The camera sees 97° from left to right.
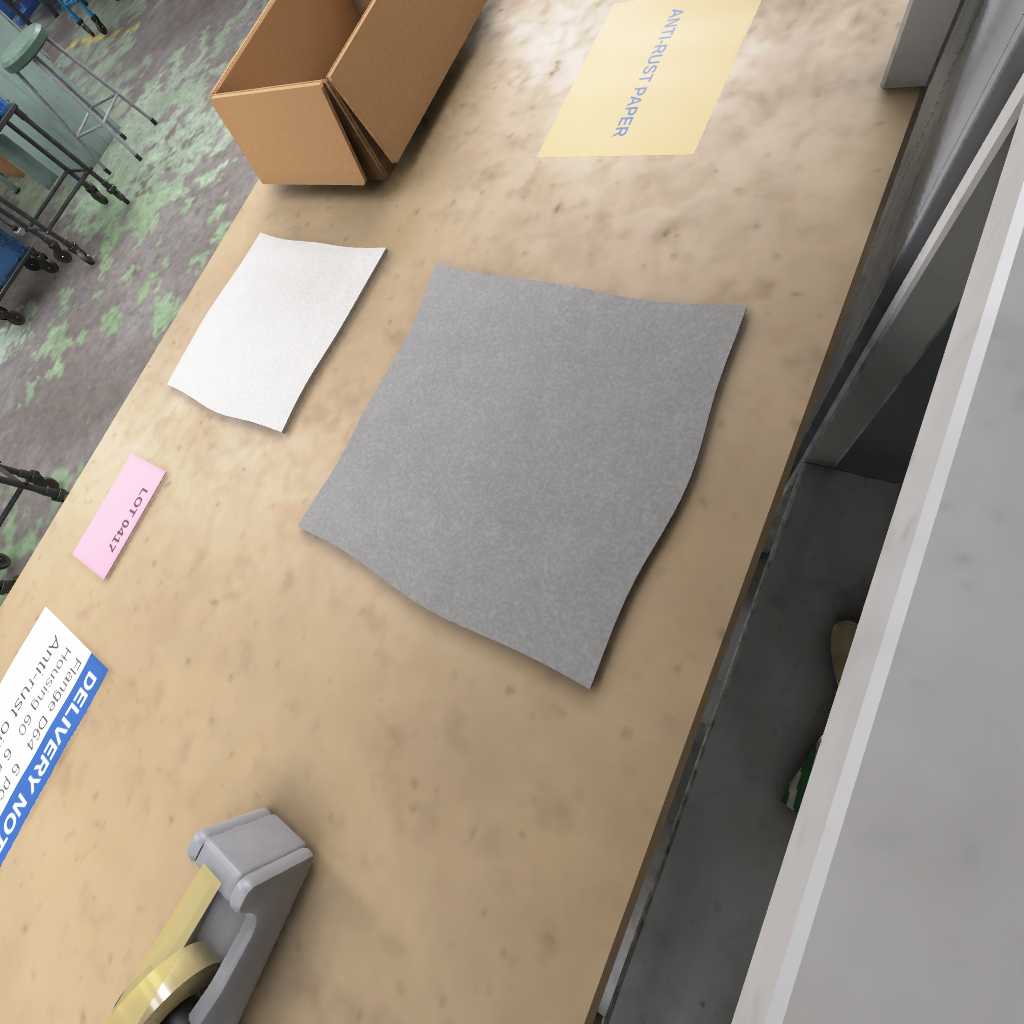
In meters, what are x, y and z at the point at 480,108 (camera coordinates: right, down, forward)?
(-0.034, -0.440, 0.495)

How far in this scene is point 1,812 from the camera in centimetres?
42.9

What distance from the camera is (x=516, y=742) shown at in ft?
0.951

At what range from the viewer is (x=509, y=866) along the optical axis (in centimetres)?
27.1

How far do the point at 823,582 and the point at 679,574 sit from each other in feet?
0.946

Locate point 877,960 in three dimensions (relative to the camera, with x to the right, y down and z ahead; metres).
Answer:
(0.084, 0.104, 0.105)

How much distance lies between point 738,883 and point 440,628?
0.384 meters

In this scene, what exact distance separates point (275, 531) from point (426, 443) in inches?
6.56

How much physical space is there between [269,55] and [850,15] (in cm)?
60.2

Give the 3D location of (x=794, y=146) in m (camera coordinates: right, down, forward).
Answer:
(0.216, -0.280, 0.348)

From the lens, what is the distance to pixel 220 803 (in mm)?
351

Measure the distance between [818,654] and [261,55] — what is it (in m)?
0.907

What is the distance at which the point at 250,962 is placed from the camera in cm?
28.6

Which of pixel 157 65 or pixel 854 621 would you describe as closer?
pixel 854 621

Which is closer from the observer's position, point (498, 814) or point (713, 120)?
point (498, 814)

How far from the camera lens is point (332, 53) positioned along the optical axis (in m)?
0.596

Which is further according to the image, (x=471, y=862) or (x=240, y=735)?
(x=240, y=735)

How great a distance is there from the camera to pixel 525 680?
0.299 m

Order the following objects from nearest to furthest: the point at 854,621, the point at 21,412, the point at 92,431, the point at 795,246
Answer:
the point at 795,246, the point at 854,621, the point at 92,431, the point at 21,412

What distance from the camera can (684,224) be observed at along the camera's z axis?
0.361 meters

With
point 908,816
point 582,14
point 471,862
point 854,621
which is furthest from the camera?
point 582,14

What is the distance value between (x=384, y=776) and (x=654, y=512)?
0.843 ft

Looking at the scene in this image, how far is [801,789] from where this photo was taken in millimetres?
412
